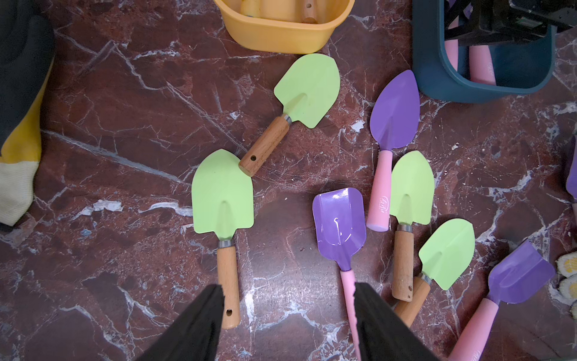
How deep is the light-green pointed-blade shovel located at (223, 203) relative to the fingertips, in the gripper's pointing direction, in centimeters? 15.5
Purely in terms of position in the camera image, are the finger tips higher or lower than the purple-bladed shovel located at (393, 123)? lower
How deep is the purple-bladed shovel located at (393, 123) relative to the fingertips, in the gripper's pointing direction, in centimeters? 23.2
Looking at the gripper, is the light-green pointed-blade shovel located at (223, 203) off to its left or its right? left
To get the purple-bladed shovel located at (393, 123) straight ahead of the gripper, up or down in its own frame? up
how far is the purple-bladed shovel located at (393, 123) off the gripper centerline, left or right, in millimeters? 154 to the right
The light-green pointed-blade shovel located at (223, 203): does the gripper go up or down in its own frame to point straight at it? down
